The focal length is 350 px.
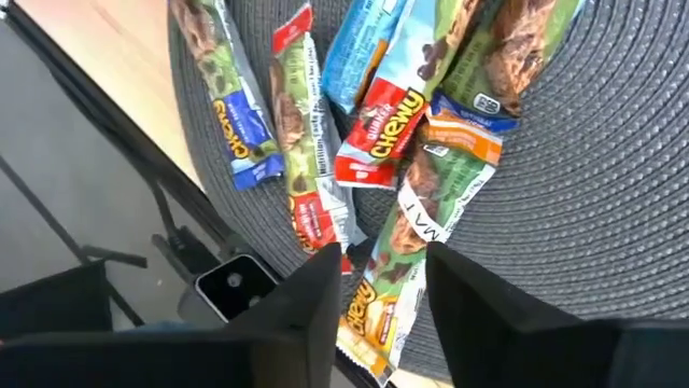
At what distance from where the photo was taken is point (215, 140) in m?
0.219

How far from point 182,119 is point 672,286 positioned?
272 mm

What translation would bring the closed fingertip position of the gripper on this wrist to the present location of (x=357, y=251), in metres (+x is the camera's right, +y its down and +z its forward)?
(-0.006, 0.012, 0.083)

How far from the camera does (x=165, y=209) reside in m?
0.253

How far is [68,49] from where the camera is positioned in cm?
26.9

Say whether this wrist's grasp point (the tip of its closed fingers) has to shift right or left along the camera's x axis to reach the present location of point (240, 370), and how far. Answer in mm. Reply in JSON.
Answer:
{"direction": "left", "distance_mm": 21}

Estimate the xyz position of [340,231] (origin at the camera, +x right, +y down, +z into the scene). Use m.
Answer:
(-0.004, 0.018, 0.179)

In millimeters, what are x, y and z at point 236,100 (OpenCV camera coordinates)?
(-60, -51, 185)

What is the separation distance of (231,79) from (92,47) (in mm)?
156

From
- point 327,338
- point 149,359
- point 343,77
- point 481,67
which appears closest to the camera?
point 149,359

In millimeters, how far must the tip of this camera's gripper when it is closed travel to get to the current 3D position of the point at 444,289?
27

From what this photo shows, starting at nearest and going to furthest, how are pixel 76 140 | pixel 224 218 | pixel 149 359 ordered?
pixel 149 359
pixel 224 218
pixel 76 140

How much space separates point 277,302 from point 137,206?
249 millimetres

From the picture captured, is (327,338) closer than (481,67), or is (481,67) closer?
(327,338)

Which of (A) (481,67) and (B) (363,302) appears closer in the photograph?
(A) (481,67)

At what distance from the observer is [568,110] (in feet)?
0.477

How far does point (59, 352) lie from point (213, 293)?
16.1cm

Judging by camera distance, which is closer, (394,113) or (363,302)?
(394,113)

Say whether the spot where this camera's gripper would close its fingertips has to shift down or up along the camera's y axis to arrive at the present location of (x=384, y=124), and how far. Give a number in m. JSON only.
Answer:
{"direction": "up", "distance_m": 0.049}

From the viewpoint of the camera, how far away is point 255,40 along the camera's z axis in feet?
0.648

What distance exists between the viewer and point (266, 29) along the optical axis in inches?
7.61

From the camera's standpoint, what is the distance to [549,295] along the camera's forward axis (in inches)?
6.36

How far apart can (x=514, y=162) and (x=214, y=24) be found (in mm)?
167

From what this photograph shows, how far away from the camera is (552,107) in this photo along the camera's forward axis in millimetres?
147

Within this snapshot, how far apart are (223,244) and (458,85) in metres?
0.168

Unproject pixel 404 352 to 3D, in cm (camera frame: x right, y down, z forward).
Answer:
(3.1, 8.8, 19.6)

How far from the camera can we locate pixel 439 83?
0.495ft
